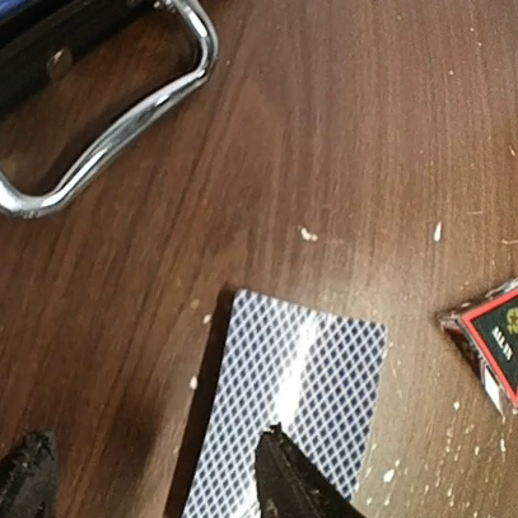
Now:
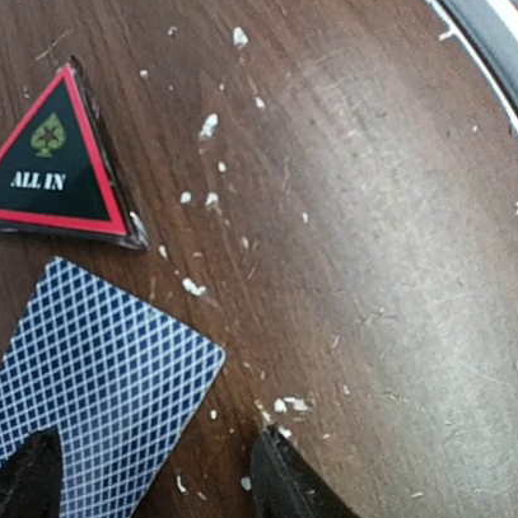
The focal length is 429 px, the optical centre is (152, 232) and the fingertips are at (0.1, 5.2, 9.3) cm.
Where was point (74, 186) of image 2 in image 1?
[512, 363]
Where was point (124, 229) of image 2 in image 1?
[517, 405]
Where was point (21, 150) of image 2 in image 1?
[501, 314]
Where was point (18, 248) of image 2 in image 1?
[457, 364]
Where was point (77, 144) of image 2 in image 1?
out of view
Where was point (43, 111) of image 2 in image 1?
[516, 301]
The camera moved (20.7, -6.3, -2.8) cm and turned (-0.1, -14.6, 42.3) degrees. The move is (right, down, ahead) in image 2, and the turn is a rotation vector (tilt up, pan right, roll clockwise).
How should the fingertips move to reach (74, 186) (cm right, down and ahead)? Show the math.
Same point in image 1: (512, 363)
Lens distortion: too large to triangulate
Depth ≈ 12.0 cm
Right of the camera = (x - centre x) × depth / focal length = (74 - 152) × 12.0 / 429 = -2.2 cm
Down from the camera = (y - centre y) × depth / focal length = (186 - 232) × 12.0 / 429 = -1.3 cm
From the fingertips = (right, down, depth) - fingertips = (-2.2, -1.3, 12.0) - (0.1, 5.2, 9.3) = (-2.3, -6.5, 2.7) cm
Between the fingers? no
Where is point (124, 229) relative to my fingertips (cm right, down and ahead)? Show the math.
Same point in image 1: (517, 405)
Lens distortion: too large to triangulate
Depth ≈ 11.3 cm
Right of the camera = (x - centre x) × depth / focal length = (124 - 152) × 11.3 / 429 = -0.7 cm
Down from the camera = (y - centre y) × depth / focal length = (229 - 232) × 11.3 / 429 = -0.1 cm
From the fingertips = (right, down, depth) - fingertips = (-0.7, -0.1, 11.3) - (0.1, 5.2, 9.3) = (-0.8, -5.3, 2.0) cm
Between the fingers? no
